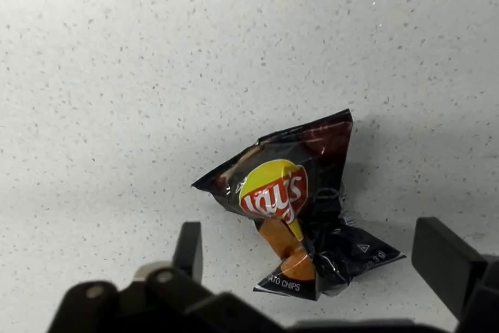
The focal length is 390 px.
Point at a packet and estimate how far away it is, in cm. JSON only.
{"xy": [276, 184], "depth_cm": 26.6}
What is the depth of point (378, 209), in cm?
33.6
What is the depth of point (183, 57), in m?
0.30
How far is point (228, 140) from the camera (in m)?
0.32
